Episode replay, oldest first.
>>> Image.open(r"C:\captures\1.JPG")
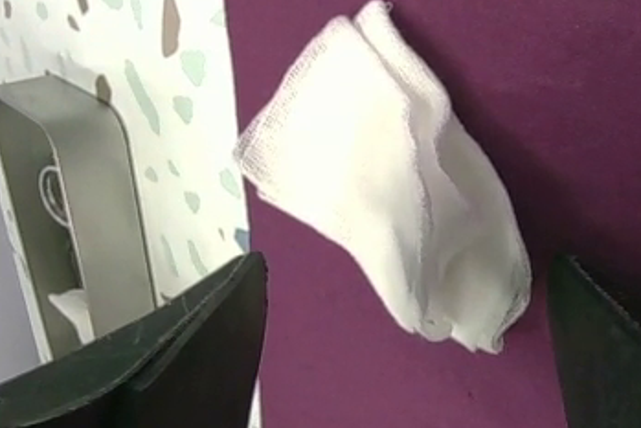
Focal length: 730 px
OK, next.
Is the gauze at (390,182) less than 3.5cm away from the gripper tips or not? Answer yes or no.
Yes
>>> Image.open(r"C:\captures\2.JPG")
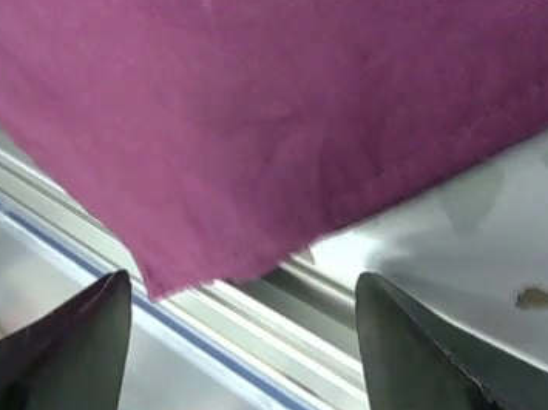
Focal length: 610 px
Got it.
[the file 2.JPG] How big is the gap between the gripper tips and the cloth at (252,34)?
6cm
